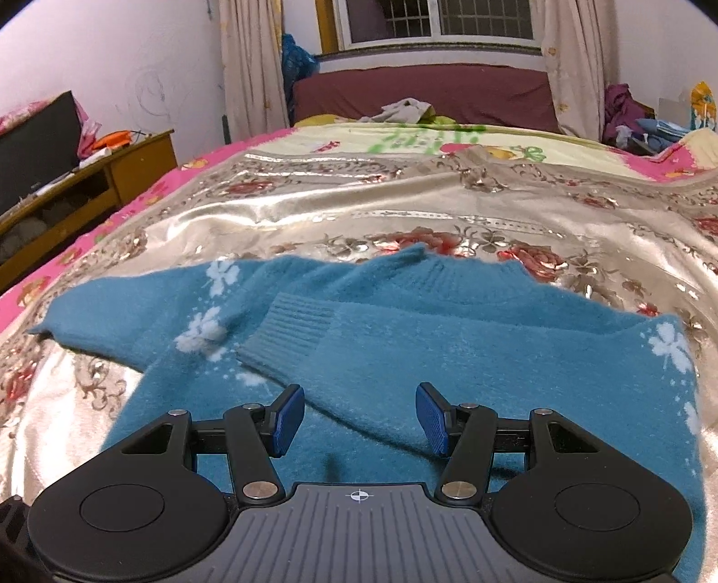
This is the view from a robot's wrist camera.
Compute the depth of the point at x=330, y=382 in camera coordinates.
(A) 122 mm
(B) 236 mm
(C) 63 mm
(B)
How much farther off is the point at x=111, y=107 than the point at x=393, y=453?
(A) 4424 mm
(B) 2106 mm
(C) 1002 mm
(C)
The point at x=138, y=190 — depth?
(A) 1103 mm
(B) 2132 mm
(A)
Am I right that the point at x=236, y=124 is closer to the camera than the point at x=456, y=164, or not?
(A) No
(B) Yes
(A)
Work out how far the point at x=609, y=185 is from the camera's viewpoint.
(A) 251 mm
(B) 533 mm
(B)
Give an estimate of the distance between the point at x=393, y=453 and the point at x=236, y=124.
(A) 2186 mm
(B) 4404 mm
(A)
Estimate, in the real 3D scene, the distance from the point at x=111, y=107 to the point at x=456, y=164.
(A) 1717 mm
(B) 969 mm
(A)
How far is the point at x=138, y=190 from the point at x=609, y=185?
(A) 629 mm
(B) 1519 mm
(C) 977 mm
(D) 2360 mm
(B)
